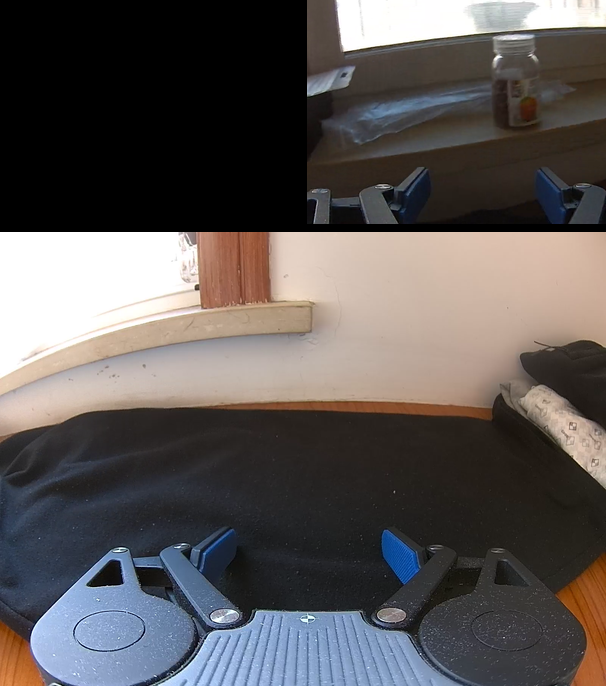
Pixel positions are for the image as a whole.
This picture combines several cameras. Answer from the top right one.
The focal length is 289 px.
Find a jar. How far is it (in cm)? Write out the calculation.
Position in the image: (516, 83)
Endpoints: (514, 34), (517, 128)
Size in the image = √((517 − 514)² + (128 − 34)²) = 94 px
True size ≈ 8.8 cm
Depth = focal length × true size / size in the image = 289 × 8.8 / 94 = 27.1 cm
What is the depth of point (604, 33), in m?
0.398
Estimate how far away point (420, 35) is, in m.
0.360
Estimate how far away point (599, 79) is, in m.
0.410
